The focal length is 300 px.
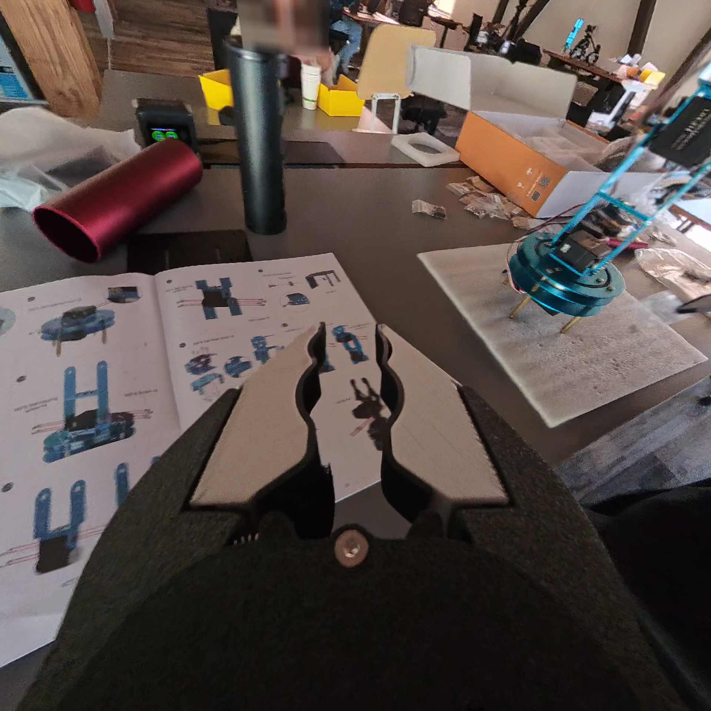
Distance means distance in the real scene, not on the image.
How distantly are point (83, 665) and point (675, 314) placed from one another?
67.0 centimetres

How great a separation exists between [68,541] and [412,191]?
63.1 centimetres

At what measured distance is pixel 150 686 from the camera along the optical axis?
0.125ft

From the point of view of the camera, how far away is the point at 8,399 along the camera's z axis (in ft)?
0.73

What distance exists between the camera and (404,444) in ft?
0.25

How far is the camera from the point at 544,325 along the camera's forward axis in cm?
38.7

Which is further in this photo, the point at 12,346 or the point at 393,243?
the point at 393,243

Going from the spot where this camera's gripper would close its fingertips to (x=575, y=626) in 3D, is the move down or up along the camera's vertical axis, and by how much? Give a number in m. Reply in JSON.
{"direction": "down", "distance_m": 0.054}

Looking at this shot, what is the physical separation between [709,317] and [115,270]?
2.740 ft

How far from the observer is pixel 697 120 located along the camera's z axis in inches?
9.70

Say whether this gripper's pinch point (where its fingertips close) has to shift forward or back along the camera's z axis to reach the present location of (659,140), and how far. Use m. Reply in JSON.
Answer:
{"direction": "forward", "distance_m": 0.112}

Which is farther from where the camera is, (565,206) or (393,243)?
(565,206)

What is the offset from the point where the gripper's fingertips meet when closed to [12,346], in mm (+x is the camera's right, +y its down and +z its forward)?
(-281, 7, 92)

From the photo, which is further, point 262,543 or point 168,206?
point 168,206

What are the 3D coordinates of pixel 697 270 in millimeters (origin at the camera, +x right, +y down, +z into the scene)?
(641, -159, 559)

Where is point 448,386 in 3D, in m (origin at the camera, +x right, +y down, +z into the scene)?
(0.030, 0.010, 0.095)

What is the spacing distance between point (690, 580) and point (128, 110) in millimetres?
1828

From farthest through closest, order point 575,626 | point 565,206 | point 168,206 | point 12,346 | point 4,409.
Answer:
point 565,206
point 168,206
point 12,346
point 4,409
point 575,626

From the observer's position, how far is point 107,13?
3.90 m

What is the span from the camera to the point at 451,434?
7.8cm

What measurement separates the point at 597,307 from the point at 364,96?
1364 millimetres

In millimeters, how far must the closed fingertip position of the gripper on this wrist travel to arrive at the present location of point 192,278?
257

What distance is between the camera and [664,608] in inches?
10.46

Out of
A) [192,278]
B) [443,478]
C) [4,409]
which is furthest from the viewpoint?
[192,278]

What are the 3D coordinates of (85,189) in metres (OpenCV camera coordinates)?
(-0.270, -0.167, 0.299)

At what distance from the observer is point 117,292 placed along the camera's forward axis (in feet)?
0.96

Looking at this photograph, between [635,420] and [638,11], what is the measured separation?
6264 millimetres
